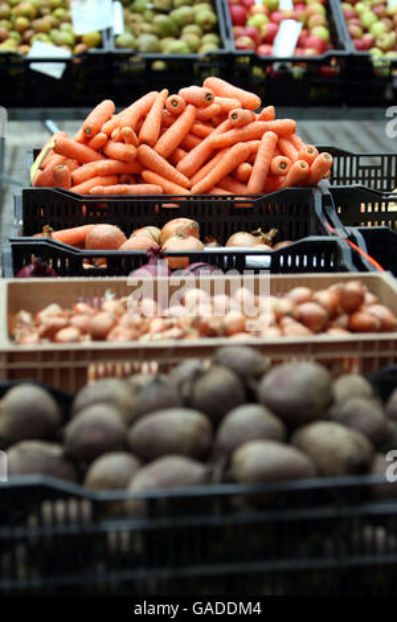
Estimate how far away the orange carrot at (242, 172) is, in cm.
356.2
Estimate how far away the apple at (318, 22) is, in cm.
695.3
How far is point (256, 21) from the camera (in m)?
7.004
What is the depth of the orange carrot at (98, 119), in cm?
370.3
